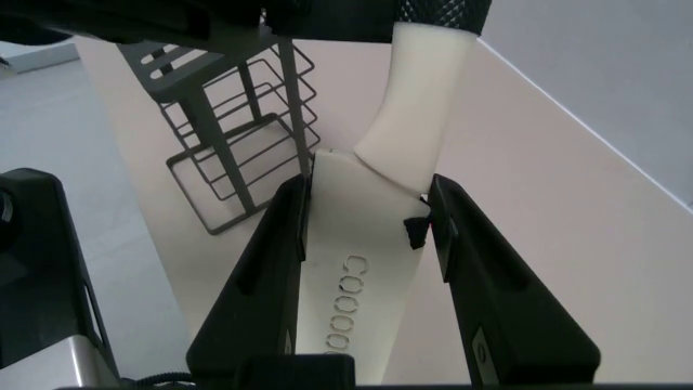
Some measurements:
- Along the viewing direction, how far away is the surface at column 538, row 36? Round it. Use a full sentence.
- Seen from the camera, the surface at column 538, row 36 lies at a depth of 51 centimetres.
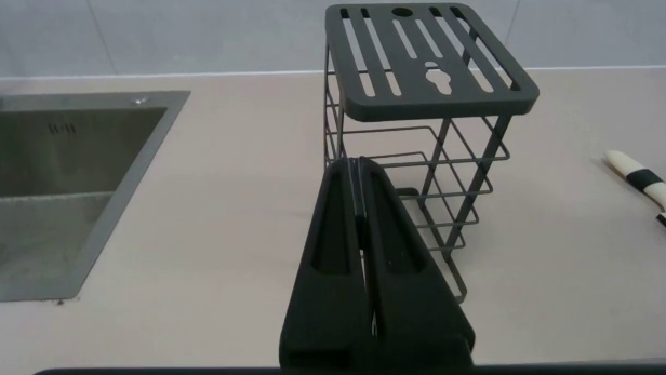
- Along the viewing direction, how far away is the surface at column 656, row 264? Round it. Use a full sentence.
- Seen from the camera, the surface at column 656, row 264 lies at a depth of 35 centimetres.
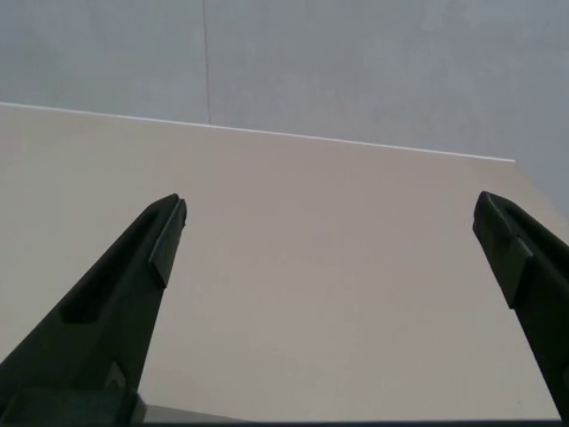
- Along the viewing direction, how far away is the surface at column 289, row 409? Round it. Use a full sentence.
- Seen from the camera, the surface at column 289, row 409 lies at a depth of 32 centimetres.
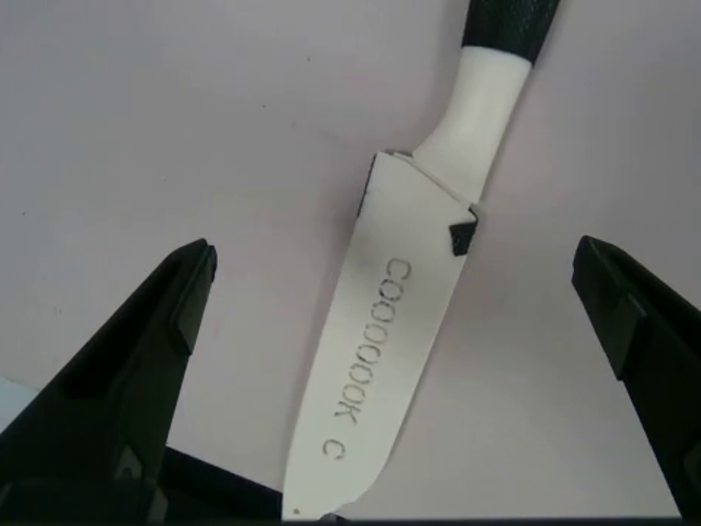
- Along the viewing direction, how far away is the surface at column 400, row 453? Round it. Use a full sentence.
- Seen from the camera, the surface at column 400, row 453 lies at a depth of 20 centimetres.
